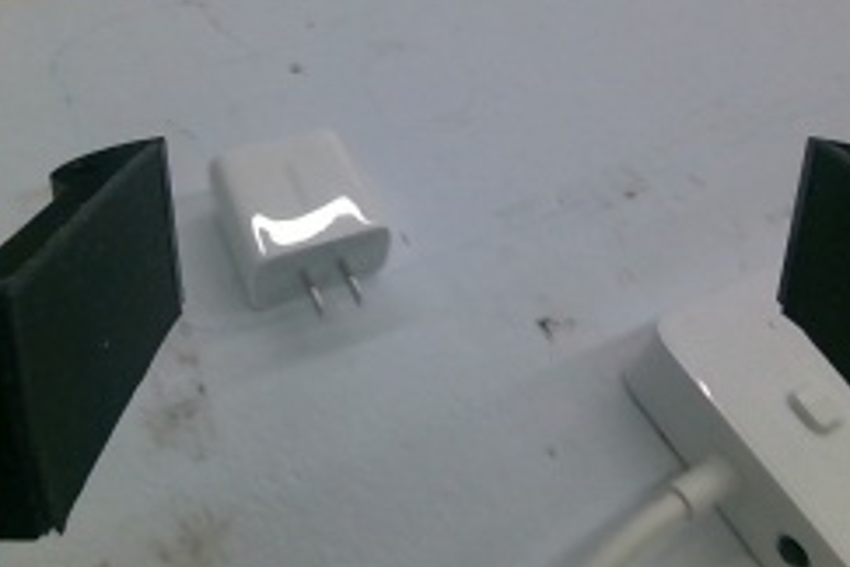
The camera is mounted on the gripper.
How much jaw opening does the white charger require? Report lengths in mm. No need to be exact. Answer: 46 millimetres
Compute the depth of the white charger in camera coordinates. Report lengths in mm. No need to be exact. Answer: 236 millimetres
